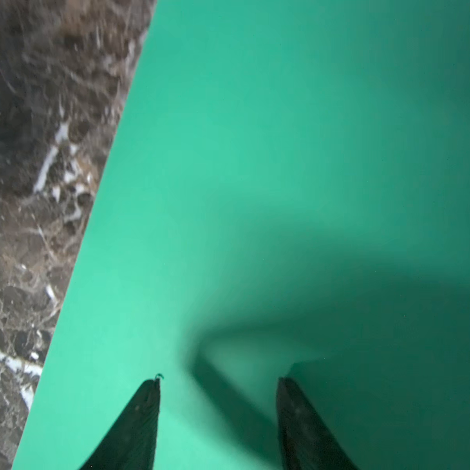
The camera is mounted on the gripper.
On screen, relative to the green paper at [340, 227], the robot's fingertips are lower.
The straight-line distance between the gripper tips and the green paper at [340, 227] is 0.070 m.
